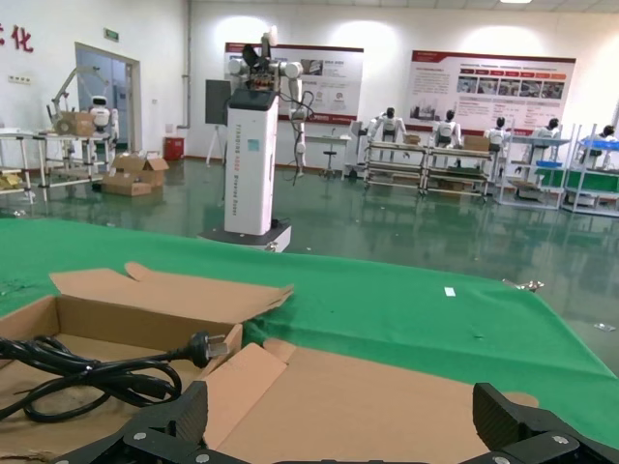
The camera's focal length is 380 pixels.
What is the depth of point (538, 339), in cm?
55.7
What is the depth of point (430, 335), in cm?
54.9
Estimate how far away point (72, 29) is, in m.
4.98
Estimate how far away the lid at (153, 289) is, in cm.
56.2
